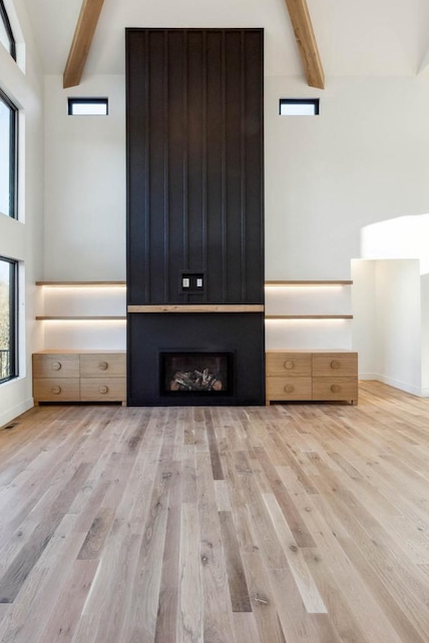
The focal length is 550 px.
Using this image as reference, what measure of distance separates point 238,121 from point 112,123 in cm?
166

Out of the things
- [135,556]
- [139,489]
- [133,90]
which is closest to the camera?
[135,556]

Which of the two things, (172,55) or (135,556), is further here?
(172,55)

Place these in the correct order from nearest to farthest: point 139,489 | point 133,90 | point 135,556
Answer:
point 135,556
point 139,489
point 133,90

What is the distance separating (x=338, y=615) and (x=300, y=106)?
20.2 ft

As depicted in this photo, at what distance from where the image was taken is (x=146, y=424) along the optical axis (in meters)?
5.23

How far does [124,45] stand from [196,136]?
4.70 ft

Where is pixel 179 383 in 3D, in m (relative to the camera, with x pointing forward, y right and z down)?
(6.24, -0.40, 0.69)

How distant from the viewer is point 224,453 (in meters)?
4.19

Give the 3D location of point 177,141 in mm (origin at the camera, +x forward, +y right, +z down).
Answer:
(6040, -414, -2030)

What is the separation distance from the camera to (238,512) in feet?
9.75

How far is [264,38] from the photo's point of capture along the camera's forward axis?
20.3ft

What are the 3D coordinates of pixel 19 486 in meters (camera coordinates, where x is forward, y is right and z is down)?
(3.38, -1.20, 1.01)

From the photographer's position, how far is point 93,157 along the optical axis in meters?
6.66

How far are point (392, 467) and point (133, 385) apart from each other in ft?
10.3

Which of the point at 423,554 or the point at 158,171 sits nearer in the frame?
the point at 423,554

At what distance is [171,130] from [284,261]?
2076 mm

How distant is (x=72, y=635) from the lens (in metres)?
1.84

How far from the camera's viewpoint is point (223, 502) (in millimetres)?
3124

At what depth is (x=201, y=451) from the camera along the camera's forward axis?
4.25m

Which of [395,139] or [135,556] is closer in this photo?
[135,556]

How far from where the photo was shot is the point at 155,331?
615 cm

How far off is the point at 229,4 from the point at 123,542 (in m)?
5.71
